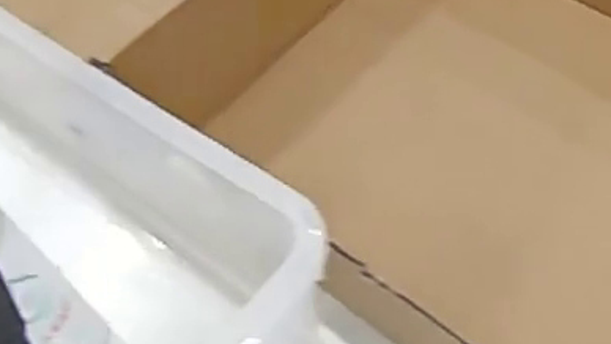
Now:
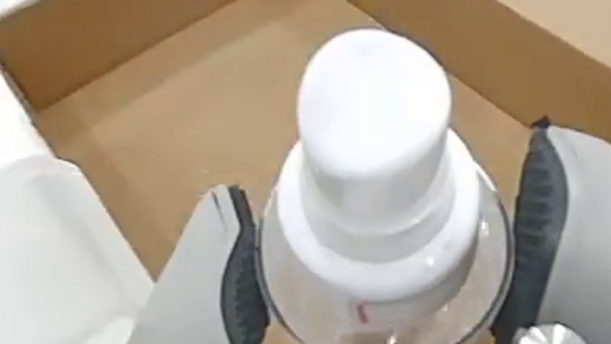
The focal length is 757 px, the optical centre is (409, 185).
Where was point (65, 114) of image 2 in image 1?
out of view
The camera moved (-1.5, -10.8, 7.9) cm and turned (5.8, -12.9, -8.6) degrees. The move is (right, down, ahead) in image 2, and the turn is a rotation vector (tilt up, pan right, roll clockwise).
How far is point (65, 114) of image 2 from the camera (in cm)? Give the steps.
Match in image 1: out of view, so can't triangulate
Estimated depth: about 45.5 cm
